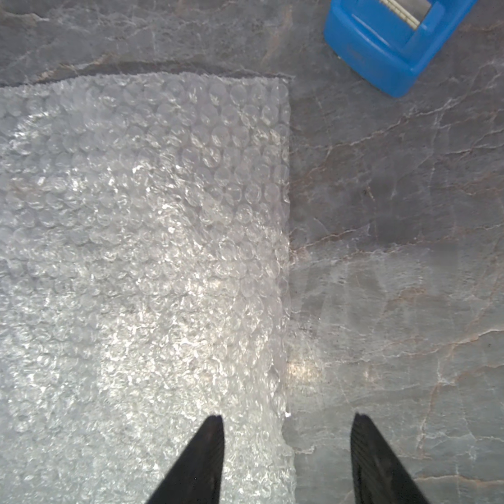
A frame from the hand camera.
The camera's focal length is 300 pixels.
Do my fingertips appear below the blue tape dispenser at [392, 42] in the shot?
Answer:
Yes.
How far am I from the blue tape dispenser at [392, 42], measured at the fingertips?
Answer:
Approximately 5.8 inches.
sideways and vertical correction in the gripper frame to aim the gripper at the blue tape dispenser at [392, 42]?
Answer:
Right by 1.7 inches; up by 4.3 inches.
